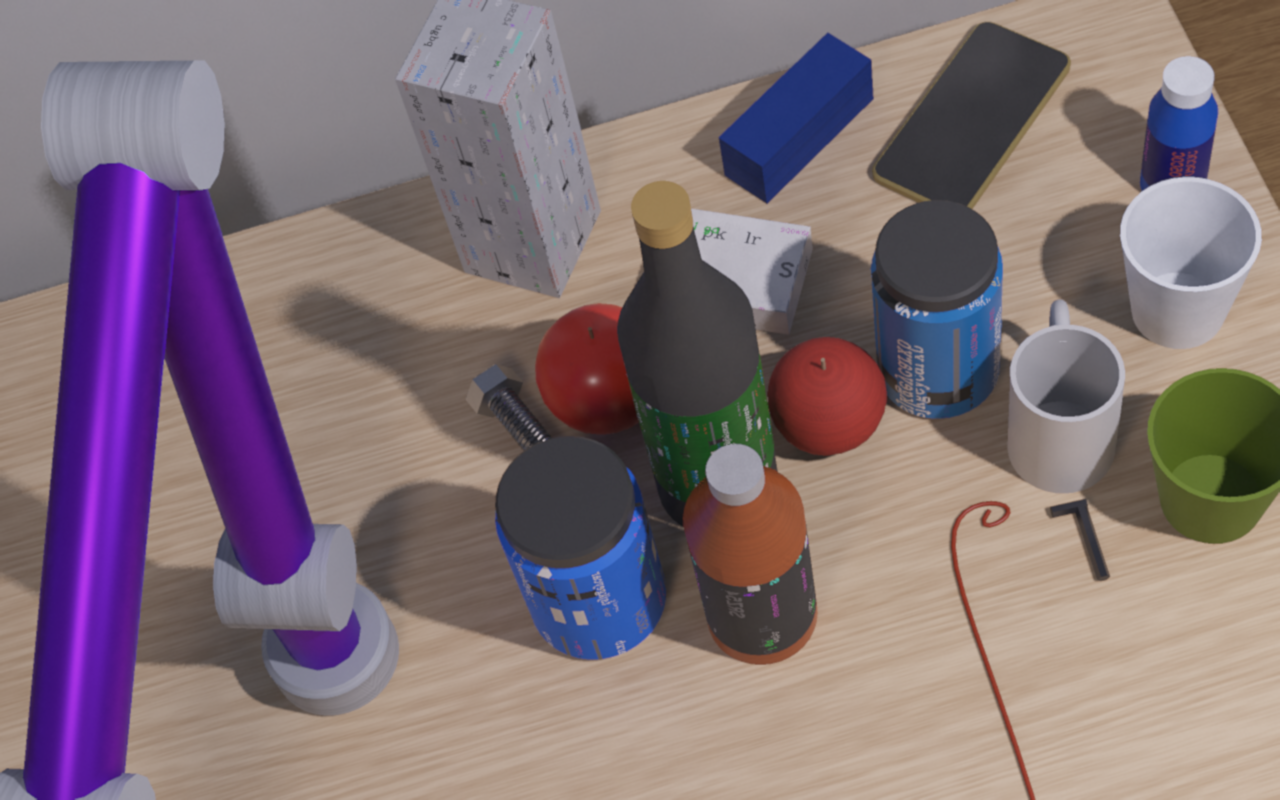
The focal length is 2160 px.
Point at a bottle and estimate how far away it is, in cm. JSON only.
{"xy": [688, 352], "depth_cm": 115.7}
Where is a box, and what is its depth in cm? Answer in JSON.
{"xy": [501, 140], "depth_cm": 128.4}
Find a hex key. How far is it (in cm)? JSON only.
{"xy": [1086, 532], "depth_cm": 129.1}
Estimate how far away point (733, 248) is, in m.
1.399
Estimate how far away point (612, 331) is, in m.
1.324
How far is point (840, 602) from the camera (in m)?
1.297
